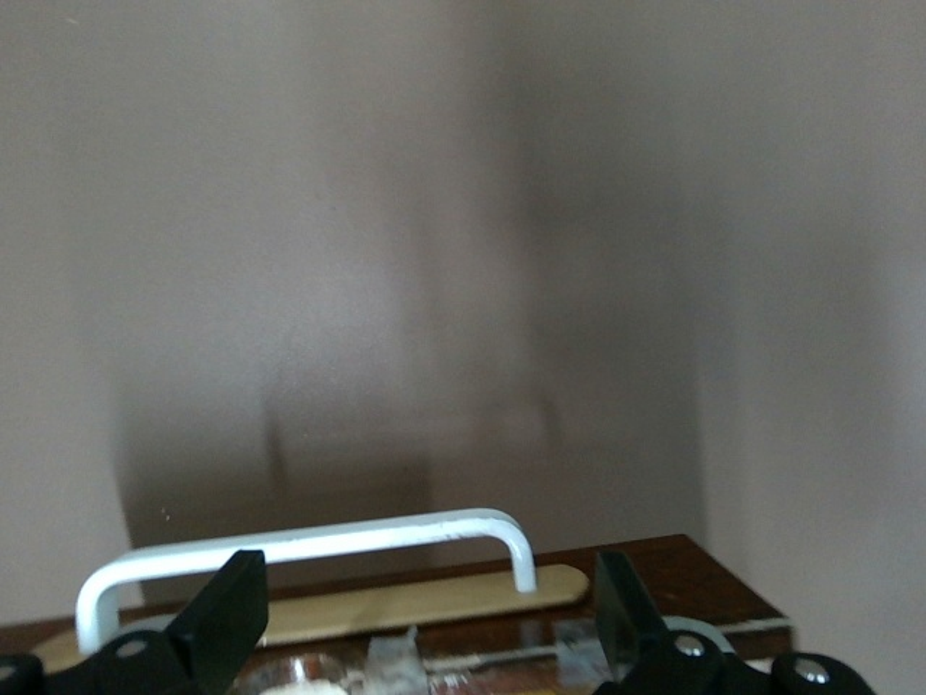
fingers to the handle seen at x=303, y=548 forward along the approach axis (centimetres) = 5.4
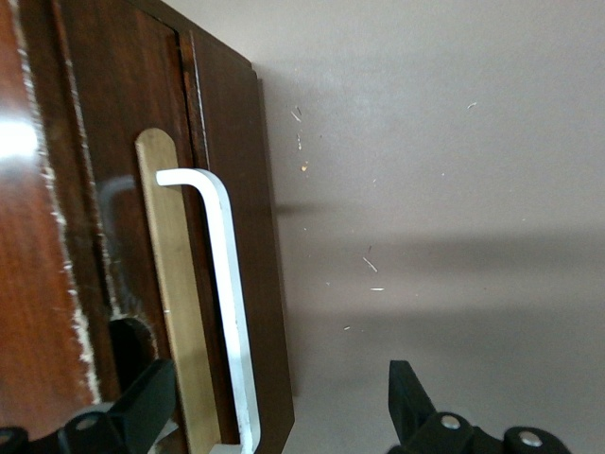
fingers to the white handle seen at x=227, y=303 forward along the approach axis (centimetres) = 2.1
